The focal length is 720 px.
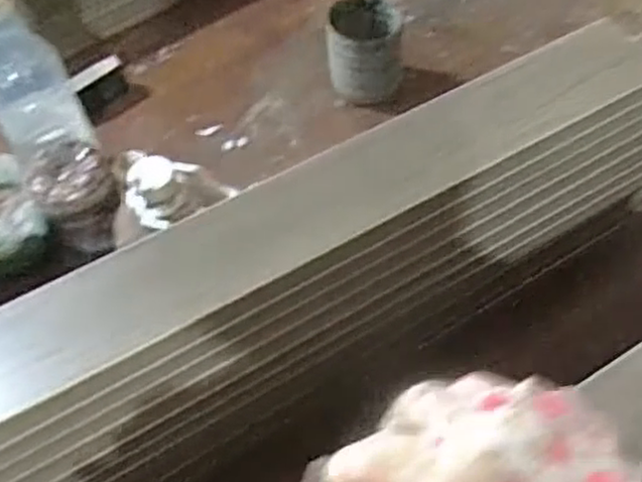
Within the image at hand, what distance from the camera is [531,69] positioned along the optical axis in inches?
17.65

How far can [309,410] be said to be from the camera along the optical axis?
1.614 feet

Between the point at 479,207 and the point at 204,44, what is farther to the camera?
the point at 204,44

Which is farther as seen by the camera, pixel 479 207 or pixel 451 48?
pixel 451 48

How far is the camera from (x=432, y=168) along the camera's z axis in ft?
1.352

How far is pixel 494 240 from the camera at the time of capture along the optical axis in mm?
461

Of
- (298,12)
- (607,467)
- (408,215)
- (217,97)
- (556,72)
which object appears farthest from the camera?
(298,12)

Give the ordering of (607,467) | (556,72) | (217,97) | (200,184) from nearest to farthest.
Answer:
1. (607,467)
2. (556,72)
3. (200,184)
4. (217,97)

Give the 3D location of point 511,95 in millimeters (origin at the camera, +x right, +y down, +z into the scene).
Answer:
(116, -88, 437)

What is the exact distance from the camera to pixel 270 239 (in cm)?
41.2

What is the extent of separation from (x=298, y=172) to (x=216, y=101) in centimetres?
34.7

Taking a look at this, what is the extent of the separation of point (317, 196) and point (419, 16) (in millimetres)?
451

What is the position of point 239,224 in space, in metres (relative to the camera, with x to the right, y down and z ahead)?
(-0.044, -0.009, 0.407)

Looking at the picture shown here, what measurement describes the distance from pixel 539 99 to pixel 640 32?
1.359 feet

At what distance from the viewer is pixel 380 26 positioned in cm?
69.1

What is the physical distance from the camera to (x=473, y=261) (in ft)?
1.514

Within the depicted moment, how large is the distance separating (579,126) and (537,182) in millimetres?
42

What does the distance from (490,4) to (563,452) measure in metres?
0.678

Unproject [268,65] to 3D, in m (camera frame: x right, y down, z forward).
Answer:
(-0.052, -0.181, 0.765)

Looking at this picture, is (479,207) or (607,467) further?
(479,207)

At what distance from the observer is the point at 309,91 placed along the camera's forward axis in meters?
0.742

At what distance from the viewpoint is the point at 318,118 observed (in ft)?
2.372

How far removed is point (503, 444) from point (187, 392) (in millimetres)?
221
